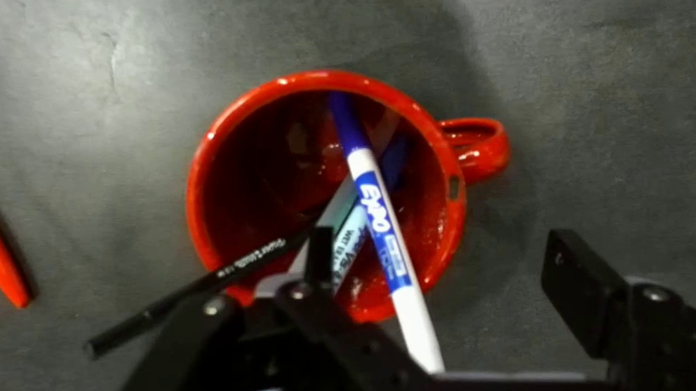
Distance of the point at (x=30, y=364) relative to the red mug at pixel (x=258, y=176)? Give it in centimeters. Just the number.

17.5

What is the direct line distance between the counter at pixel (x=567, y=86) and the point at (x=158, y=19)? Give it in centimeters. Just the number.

18.6

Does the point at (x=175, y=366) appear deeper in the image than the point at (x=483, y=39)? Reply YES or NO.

NO

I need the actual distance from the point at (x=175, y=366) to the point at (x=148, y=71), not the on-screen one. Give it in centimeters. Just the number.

17.9

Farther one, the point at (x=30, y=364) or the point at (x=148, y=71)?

point at (x=30, y=364)

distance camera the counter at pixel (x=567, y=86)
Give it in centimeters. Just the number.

23.5

